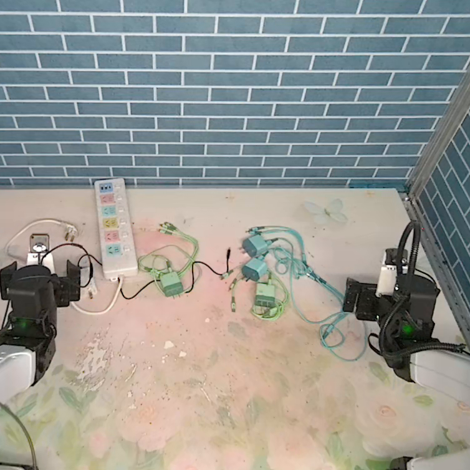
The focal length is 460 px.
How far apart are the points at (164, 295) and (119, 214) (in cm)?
25.6
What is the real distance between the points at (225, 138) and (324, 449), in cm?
71.6
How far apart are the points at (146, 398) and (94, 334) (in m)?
0.179
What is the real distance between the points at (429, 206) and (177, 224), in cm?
67.5
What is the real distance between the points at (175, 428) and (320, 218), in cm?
64.0
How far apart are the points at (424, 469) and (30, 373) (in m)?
0.559
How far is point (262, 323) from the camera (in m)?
0.980
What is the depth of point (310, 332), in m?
0.974
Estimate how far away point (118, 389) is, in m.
0.894
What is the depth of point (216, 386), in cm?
89.6
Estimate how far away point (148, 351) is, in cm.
93.7
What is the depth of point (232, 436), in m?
0.835
